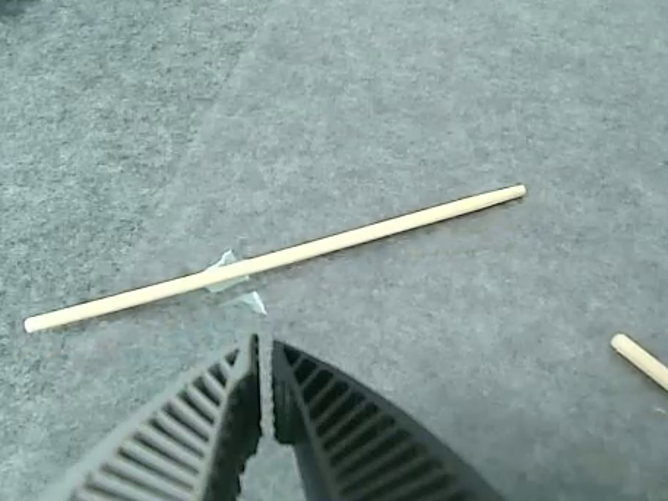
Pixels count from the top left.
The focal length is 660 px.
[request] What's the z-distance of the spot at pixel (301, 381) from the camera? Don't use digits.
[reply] One hundred twenty-four millimetres
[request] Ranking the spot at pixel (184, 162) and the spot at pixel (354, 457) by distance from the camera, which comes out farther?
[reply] The spot at pixel (184, 162)
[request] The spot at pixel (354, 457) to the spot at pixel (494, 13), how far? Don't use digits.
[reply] Two hundred sixty-eight millimetres
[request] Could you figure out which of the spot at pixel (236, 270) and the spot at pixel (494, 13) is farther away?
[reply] The spot at pixel (494, 13)
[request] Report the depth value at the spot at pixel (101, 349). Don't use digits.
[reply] Two hundred thirty-three millimetres
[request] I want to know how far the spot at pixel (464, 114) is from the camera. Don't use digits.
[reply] Two hundred eighty-one millimetres
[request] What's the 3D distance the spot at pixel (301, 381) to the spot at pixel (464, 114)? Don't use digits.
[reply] One hundred eighty-eight millimetres
